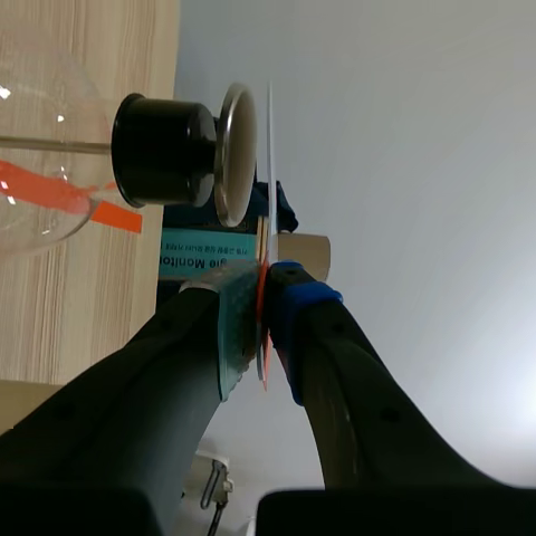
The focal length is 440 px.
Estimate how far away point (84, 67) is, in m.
0.32
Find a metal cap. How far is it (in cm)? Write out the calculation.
Location: (236, 150)
Endpoints: (231, 226), (238, 84)
Size in pixels = √((238 - 231)² + (226 - 84)²) = 142 px
Actual size ≈ 4.8 cm
Distance from the camera = focal length · actual size / size in pixels = 440 · 4.8 / 142 = 14.9 cm
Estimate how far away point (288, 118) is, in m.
0.98
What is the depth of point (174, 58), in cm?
51.6
